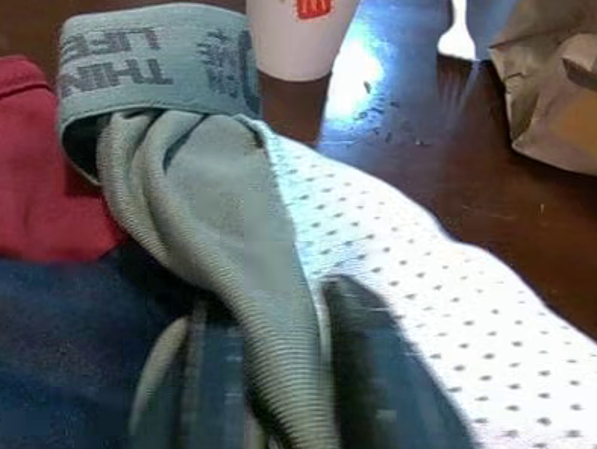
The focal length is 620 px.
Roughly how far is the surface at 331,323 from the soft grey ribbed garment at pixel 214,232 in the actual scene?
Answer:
The distance of the surface at 331,323 from the soft grey ribbed garment at pixel 214,232 is about 22 millimeters.
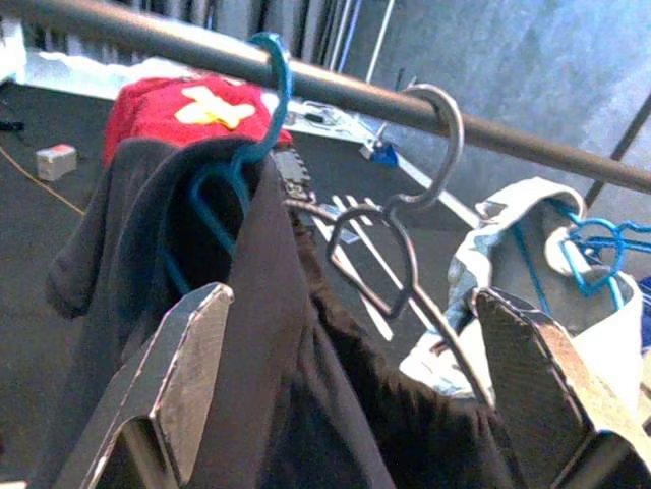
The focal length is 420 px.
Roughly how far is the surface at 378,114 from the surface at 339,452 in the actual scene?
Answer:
The distance of the surface at 378,114 from the surface at 339,452 is about 173 millimeters.
